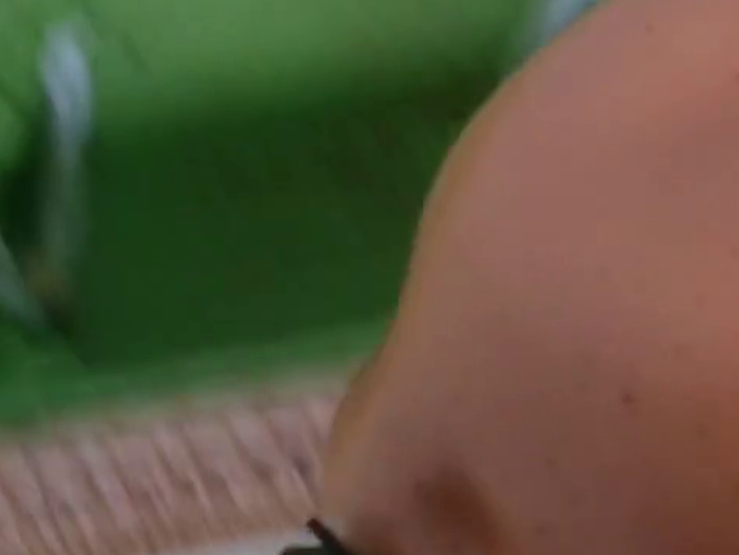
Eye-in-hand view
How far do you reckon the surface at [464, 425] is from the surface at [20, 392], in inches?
7.6 in
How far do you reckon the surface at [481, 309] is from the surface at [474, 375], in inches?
0.2 in
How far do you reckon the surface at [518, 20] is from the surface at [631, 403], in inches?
11.5 in
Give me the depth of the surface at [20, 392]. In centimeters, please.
27.3 cm
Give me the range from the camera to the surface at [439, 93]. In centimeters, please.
36.8 cm
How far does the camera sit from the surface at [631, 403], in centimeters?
8.7 cm
